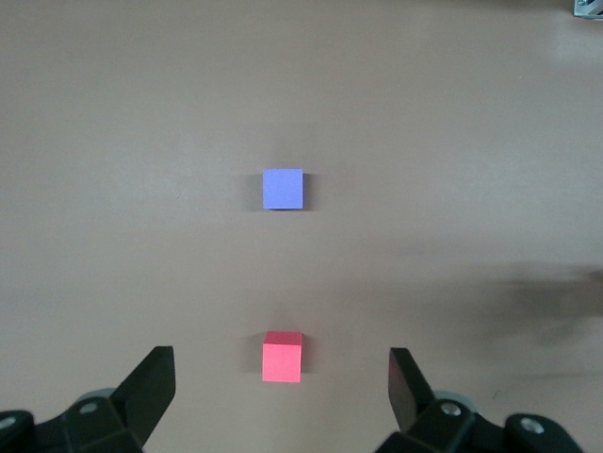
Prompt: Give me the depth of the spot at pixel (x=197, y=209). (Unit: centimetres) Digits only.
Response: 62.1

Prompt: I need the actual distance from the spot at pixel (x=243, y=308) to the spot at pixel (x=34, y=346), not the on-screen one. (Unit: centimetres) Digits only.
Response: 37.5

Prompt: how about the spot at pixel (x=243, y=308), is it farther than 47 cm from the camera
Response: Yes

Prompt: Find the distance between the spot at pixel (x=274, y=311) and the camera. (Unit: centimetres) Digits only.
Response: 63.2

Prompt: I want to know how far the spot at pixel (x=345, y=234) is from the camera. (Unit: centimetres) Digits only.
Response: 62.4

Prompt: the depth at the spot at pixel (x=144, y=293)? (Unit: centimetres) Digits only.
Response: 63.0

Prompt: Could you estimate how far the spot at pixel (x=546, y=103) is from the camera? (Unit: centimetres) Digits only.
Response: 61.1

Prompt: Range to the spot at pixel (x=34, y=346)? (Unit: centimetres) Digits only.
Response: 63.5

